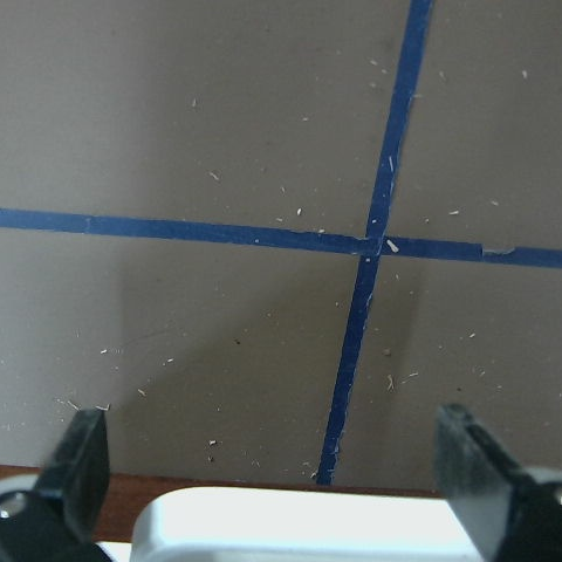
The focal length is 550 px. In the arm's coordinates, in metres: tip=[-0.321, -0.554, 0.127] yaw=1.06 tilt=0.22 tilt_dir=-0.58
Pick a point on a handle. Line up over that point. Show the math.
Handle: at (306, 522)
Spot straight below the gripper: (262, 253)
Error right in the picture ≈ 0.010 m
Error up in the picture ≈ -0.028 m
Picture right, in the arm's axes = (cos(yaw), sin(yaw)) = (cos(1.06), sin(1.06)) = (0.489, 0.872)
Picture up, in the arm's axes = (-sin(yaw), cos(yaw)) = (-0.872, 0.489)
Move = error right · picture right + error up · picture up = 0.010 · (0.489, 0.872) + (-0.028) · (-0.872, 0.489) = (0.029, -0.005) m
Target = tip + move = (-0.321, -0.554) + (0.029, -0.005) = (-0.292, -0.559) m
Distance to move = √(0.029² + (-0.005)²) = 0.029 m
Lined up before the move (within 0.02 m)? 0.029 ≥ 0.02, so no
